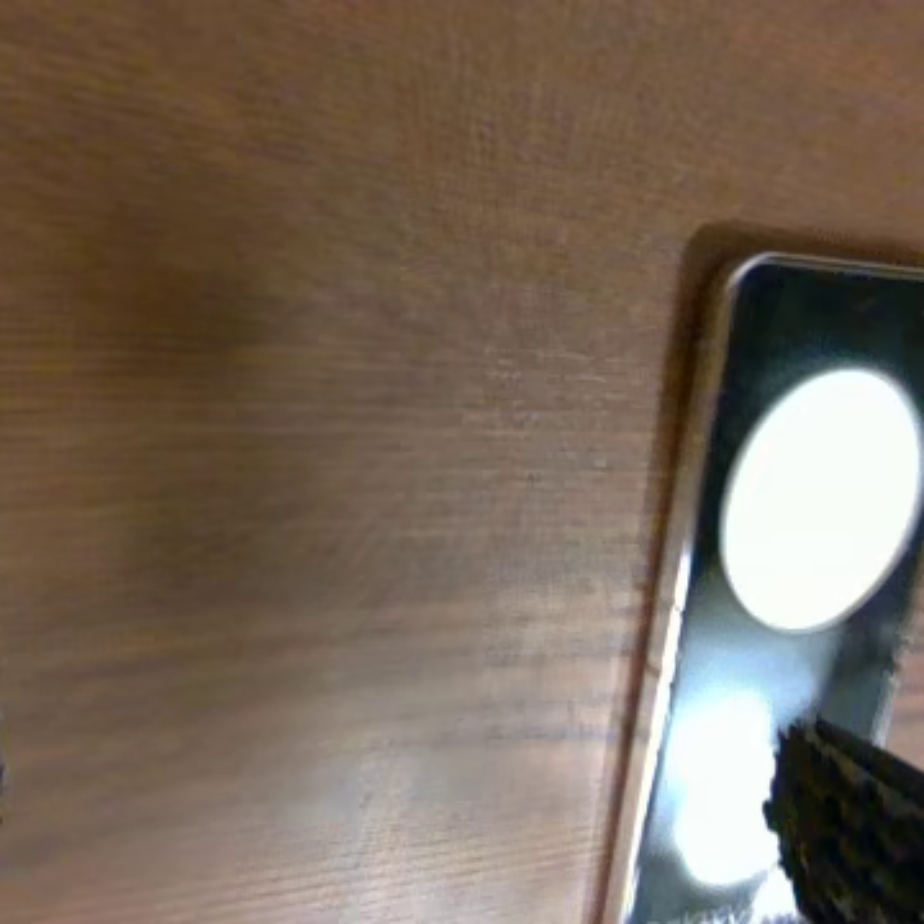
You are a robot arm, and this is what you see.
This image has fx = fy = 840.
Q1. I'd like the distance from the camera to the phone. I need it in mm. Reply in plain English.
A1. 164 mm from the camera.

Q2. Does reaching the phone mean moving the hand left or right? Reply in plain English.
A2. Should be right.

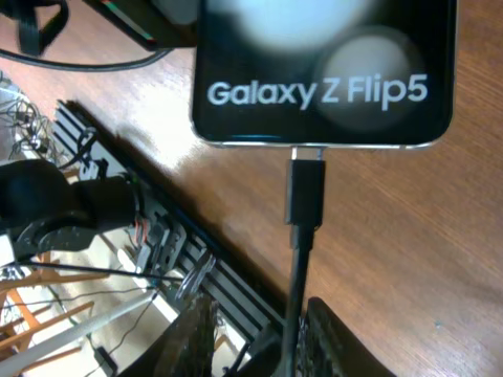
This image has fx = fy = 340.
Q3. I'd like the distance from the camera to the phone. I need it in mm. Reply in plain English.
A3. 90 mm from the camera.

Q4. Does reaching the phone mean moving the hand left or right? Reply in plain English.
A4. Should be right.

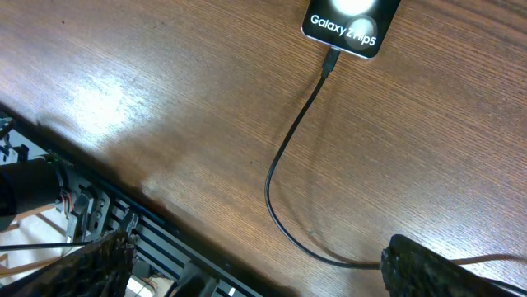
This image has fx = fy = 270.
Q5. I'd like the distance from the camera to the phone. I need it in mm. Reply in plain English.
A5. 236 mm from the camera.

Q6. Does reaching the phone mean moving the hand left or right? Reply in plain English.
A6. Should be right.

